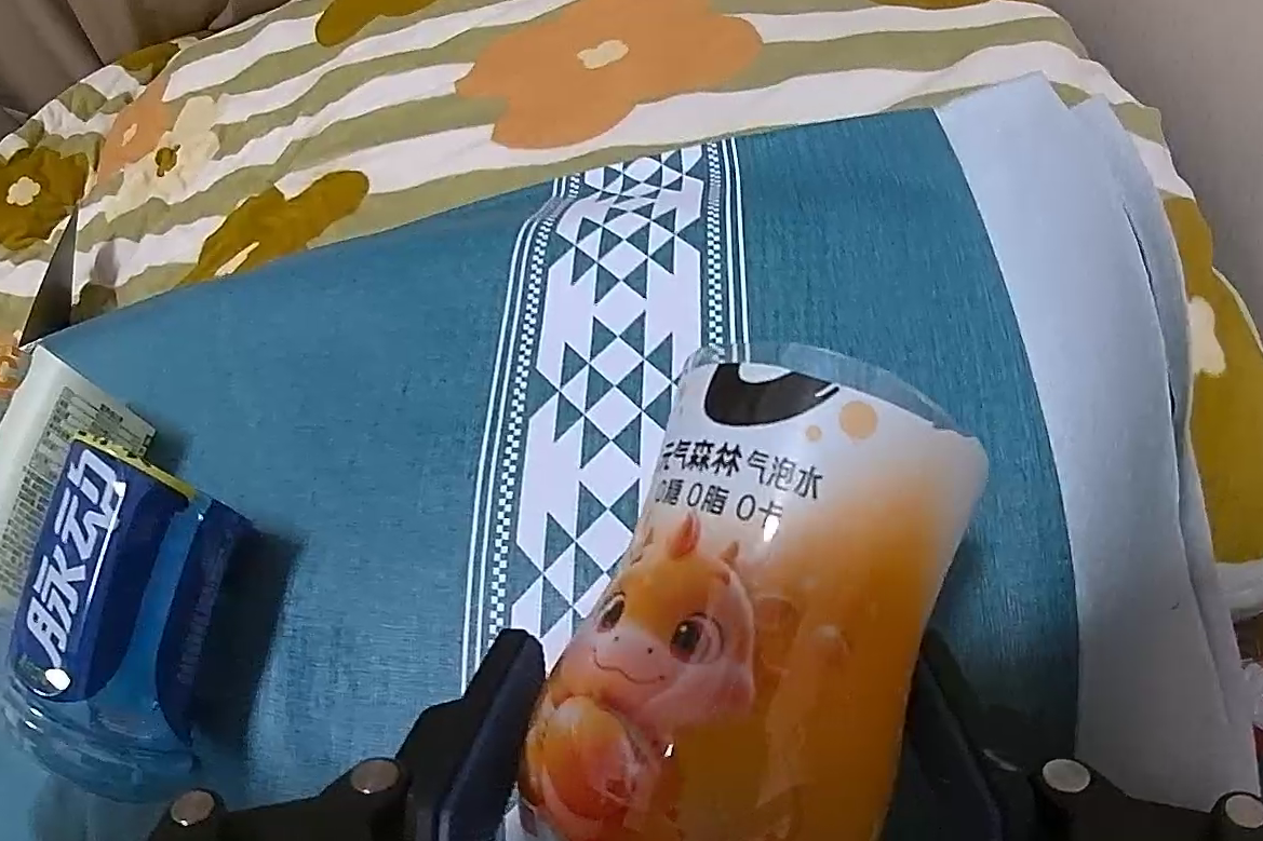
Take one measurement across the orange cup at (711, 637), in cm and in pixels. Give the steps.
Physical span ≈ 4.9 cm
Opposite edges: (594, 603), (909, 695)
Span in pixels = √((909 - 594)² + (695 - 603)²) = 328 px
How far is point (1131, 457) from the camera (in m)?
0.111
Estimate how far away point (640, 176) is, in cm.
22.0
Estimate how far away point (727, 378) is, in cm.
9.8
